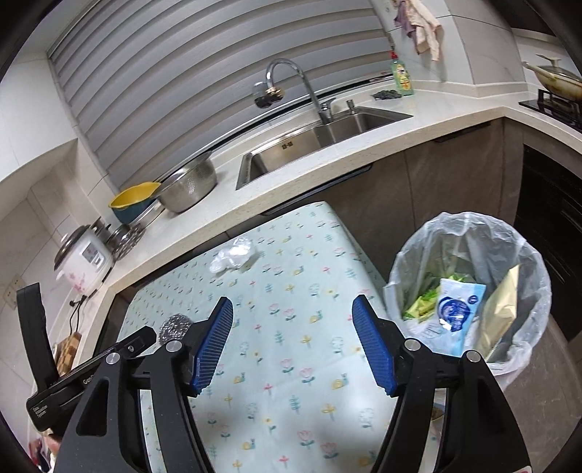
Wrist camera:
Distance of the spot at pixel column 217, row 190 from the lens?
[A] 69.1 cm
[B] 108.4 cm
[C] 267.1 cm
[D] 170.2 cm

A

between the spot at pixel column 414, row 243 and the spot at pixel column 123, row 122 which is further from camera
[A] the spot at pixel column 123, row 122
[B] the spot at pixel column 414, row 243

A

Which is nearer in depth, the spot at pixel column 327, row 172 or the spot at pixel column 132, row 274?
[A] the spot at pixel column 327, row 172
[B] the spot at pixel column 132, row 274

A

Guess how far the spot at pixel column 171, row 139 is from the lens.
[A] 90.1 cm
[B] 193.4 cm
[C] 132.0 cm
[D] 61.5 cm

A

